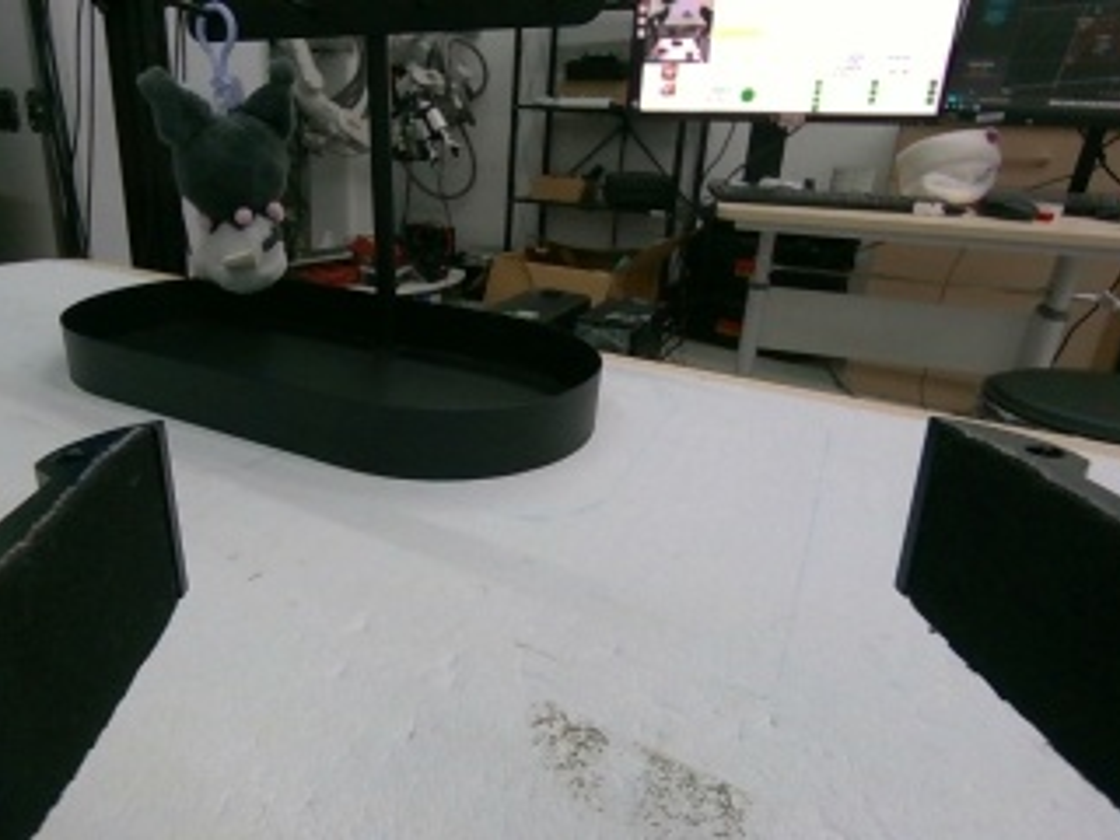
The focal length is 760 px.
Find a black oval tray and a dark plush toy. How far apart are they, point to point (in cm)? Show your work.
Black oval tray: at (372, 358), depth ≈ 44.1 cm
Dark plush toy: at (229, 148), depth ≈ 42.1 cm
Gap in the image plane ≈ 13.9 cm
Depth gap = 44.1 − 42.1 = 2.0 cm
Straight-line distance = √(gap in the image plane² + depth gap²) = √(13.9² + 2.0²) = 14.0 cm
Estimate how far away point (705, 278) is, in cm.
281.0
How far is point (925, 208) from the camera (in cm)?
131.8
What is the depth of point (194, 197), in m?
0.44
